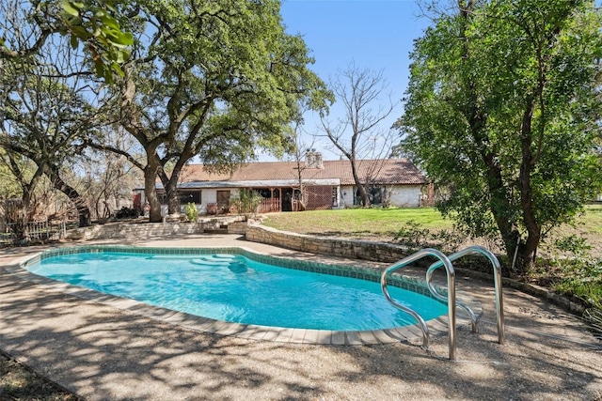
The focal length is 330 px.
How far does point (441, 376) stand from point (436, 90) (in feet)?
19.9

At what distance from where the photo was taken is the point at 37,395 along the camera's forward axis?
9.06ft

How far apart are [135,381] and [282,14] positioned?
1624 cm

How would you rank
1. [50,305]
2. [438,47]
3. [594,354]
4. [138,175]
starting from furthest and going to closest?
[138,175] > [438,47] > [50,305] > [594,354]

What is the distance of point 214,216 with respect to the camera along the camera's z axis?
22672mm

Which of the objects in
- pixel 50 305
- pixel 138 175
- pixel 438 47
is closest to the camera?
pixel 50 305

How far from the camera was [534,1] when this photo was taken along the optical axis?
4.96 meters

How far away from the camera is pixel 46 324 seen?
4.33m

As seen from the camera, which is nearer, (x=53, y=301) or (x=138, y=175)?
(x=53, y=301)

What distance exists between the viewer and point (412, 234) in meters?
8.90

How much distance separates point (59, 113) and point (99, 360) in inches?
493

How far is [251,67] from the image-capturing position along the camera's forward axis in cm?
1265

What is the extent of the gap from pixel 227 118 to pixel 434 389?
57.7ft

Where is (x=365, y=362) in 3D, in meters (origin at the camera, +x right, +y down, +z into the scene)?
(0.65, 1.63, 3.30)

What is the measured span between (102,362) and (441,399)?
3219 millimetres

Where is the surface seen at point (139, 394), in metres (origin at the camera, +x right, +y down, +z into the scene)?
(-1.36, 1.64, 2.76)

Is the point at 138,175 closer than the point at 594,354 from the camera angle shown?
No

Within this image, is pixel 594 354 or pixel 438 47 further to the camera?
pixel 438 47

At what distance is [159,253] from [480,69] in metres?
11.0

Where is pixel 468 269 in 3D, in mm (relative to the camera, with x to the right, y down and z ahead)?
(3524, 1461, 6867)

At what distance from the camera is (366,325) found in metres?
5.75

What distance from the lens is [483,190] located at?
21.7ft

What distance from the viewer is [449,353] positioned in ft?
11.1
